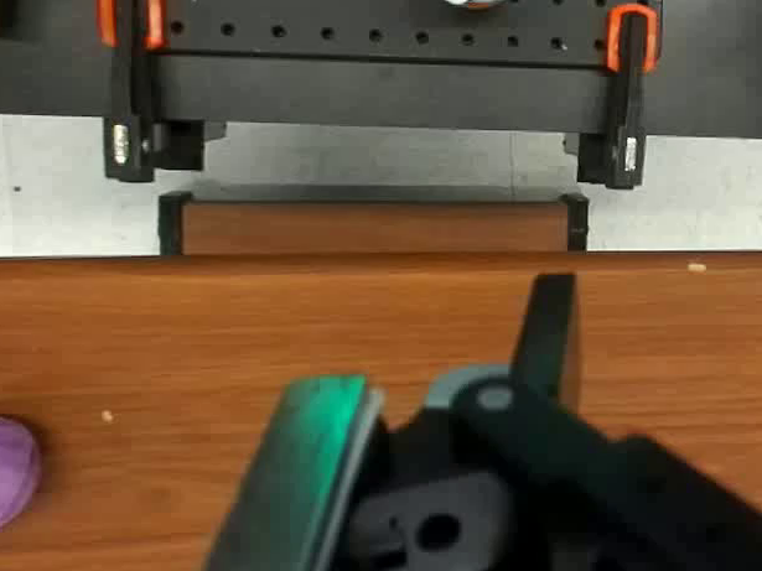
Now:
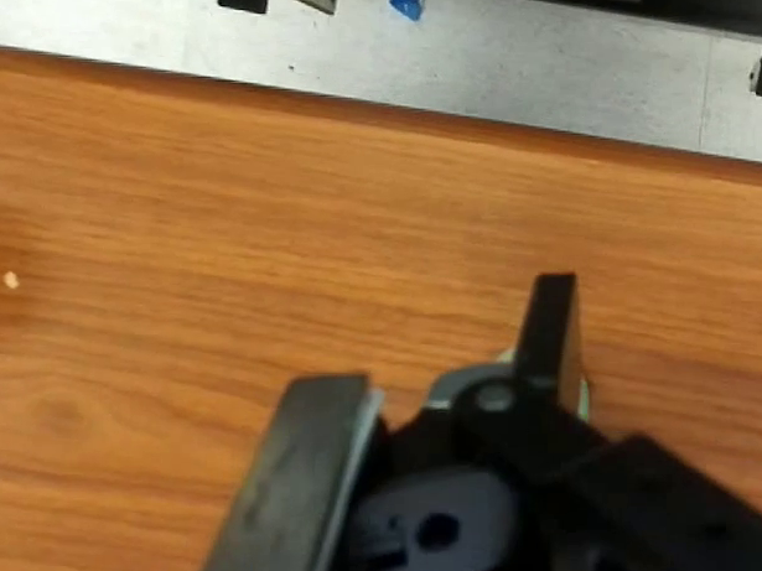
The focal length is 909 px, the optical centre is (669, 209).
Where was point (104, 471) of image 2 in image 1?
[197, 525]
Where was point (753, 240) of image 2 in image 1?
[599, 303]
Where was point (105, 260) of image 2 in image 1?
[175, 390]
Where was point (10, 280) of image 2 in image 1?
[107, 416]
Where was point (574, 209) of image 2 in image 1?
[486, 303]
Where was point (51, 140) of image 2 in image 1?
[122, 319]
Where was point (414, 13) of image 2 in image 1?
hidden
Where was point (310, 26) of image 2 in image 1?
hidden
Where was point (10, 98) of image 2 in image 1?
[86, 296]
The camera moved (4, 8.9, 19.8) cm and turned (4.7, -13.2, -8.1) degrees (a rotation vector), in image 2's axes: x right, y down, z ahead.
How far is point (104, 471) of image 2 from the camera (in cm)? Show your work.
Same point in image 1: (197, 525)
Lens distortion: small
Corrected for the turn = (197, 525) rotated by (-4.7, 13.2, 8.1) degrees = (388, 526)
Disparity in x = 388 - 104 = 284 px
Pixels from centre = 388 - 669 = -281 px
Depth = (focal length * move right - pixels from centre * move ahead) / disparity = (909 * 4 - (-281) * 19.8) / 284 = (3636 - (-5563.8)) / 284 = 9199.8 / 284 = 32.4 cm
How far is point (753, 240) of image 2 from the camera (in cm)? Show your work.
Same point in image 1: (599, 303)
Lens distortion: small
Corrected for the turn = (599, 303) rotated by (-4.7, 13.2, 8.1) degrees = (791, 384)
Disparity in y = 384 - 240 = 144 px
Pixels from centre = 384 - 209 = 175 px
Depth = (focal length * move down - pixels from centre * move ahead) / disparity = (909 * 8.9 - 175 * 19.8) / 144 = (8090.1 - 3465) / 144 = 4625.1 / 144 = 32.1 cm
